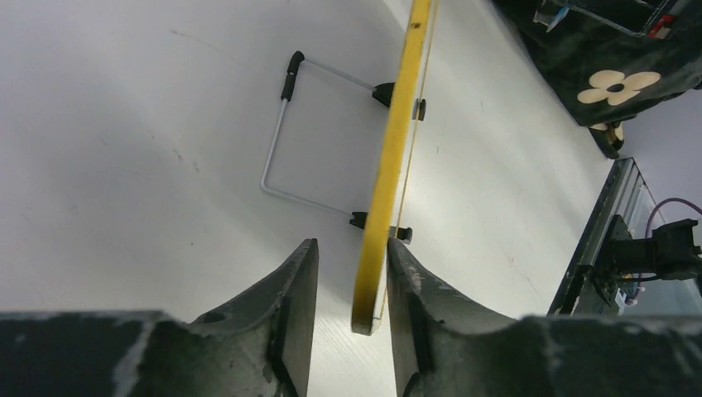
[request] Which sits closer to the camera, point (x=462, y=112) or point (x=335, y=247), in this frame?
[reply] point (x=335, y=247)
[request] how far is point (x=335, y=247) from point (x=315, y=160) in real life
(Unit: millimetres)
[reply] 90 millimeters
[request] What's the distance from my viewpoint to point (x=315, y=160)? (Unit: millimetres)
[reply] 362 millimeters
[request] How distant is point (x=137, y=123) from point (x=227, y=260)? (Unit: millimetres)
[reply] 130 millimeters
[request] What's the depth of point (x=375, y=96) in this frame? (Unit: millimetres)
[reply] 414 millimeters
